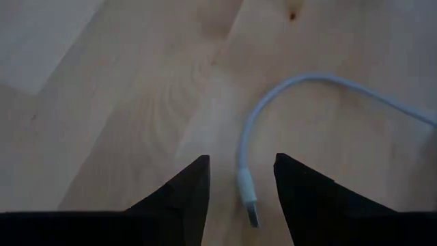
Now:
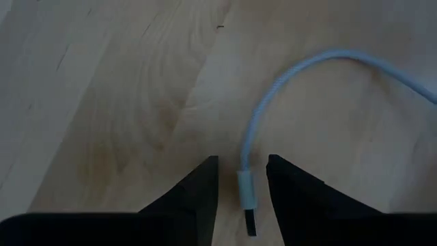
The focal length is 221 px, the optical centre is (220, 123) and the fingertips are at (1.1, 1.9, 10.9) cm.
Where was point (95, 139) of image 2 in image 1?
[115, 153]
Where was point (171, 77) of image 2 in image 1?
[178, 103]
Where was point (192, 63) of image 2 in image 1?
[194, 91]
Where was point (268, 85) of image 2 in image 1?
[253, 103]
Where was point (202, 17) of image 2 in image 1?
[201, 58]
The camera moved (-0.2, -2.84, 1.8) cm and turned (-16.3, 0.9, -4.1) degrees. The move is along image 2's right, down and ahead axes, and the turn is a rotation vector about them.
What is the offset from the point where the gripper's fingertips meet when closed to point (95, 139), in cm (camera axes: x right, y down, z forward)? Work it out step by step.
In image 1: (115, 153)
Lens distortion: small
With the camera's turn undone = (115, 153) rotated by (16.3, -0.9, 4.1) degrees = (110, 82)
Disparity in y = 82 - 139 = -57 px
Pixels from centre = 82 - 123 = -41 px
Depth = (focal length · move down - pixels from centre · move ahead) / disparity = (221 · (-2.84) - (-41) · 1.8) / (-57) = (-627.64 - (-73.8)) / (-57) = -553.84 / (-57) = 9.7 cm
Right of the camera = (x - centre x) · depth / focal length = (95 - 220) · 9.7 / 221 = -5.5 cm
Down from the camera = (y - centre y) · depth / focal length = (139 - 123) · 9.7 / 221 = 0.7 cm
From the fingertips = (right, down, depth) - fingertips = (-5.5, 0.7, 9.7) - (1.1, 1.9, 10.9) = (-6.6, -1.2, -1.2) cm
Between the fingers? no
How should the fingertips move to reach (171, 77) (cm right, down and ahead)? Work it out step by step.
In image 1: (178, 103)
Lens distortion: small
With the camera's turn undone = (178, 103) rotated by (16.3, -0.9, 4.1) degrees = (175, 33)
Disparity in y = 33 - 77 = -44 px
Pixels from centre = 33 - 123 = -90 px
Depth = (focal length · move down - pixels from centre · move ahead) / disparity = (221 · (-2.84) - (-90) · 1.8) / (-44) = (-627.64 - (-162)) / (-44) = -465.64 / (-44) = 10.6 cm
Right of the camera = (x - centre x) · depth / focal length = (171 - 220) · 10.6 / 221 = -2.4 cm
Down from the camera = (y - centre y) · depth / focal length = (77 - 123) · 10.6 / 221 = -2.2 cm
From the fingertips = (right, down, depth) - fingertips = (-2.4, -2.2, 10.6) - (1.1, 1.9, 10.9) = (-3.5, -4.1, -0.3) cm
Between the fingers? no
